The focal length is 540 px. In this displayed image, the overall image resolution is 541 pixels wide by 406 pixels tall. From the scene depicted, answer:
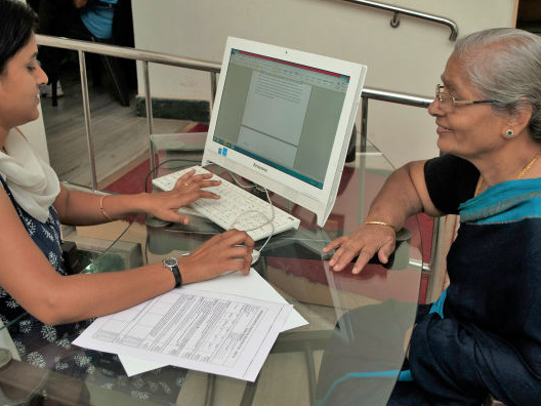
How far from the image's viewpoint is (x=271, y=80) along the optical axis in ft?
4.69

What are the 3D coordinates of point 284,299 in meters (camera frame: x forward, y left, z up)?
(1.11, -0.03, -0.20)

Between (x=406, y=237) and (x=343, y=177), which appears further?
(x=343, y=177)

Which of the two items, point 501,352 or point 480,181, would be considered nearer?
point 501,352

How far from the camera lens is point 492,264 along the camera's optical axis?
1.14m

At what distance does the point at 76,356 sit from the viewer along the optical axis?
38.0 inches

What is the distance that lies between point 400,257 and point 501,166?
0.32m

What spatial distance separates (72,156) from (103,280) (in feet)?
9.34

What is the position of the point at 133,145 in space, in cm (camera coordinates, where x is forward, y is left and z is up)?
(381, 98, 41)

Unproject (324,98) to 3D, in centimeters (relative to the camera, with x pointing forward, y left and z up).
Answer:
(132, -13, 25)

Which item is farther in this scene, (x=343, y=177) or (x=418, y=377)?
(x=343, y=177)

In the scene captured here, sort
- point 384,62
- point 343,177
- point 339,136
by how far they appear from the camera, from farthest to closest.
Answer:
point 384,62, point 343,177, point 339,136

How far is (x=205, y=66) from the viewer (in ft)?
6.70

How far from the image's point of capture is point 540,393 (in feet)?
3.26

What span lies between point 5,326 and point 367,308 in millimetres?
747

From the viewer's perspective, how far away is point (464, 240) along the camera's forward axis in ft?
4.08

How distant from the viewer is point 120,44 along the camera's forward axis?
4.47m

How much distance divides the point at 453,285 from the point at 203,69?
1270 mm

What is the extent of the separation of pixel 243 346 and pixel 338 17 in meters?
3.13

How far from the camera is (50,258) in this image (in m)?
1.23

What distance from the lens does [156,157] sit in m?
2.08

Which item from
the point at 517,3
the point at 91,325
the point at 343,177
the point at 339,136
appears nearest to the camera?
the point at 91,325

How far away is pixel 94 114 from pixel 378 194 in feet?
11.6
